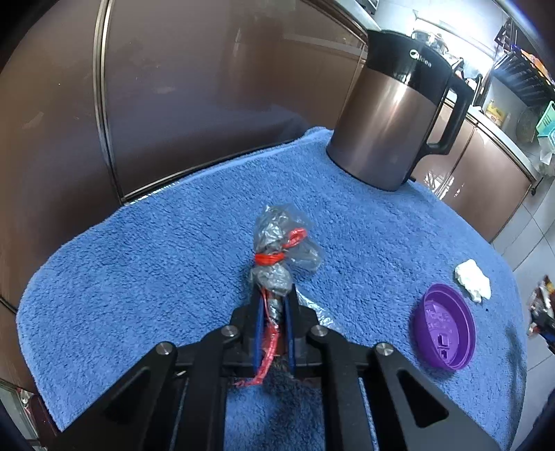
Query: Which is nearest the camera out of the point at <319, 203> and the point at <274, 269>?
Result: The point at <274, 269>
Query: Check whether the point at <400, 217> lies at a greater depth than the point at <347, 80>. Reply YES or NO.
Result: NO
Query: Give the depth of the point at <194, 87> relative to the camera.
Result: 0.200 meters
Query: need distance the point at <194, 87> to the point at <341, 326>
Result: 0.288 meters
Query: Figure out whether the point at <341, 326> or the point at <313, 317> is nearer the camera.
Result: The point at <313, 317>
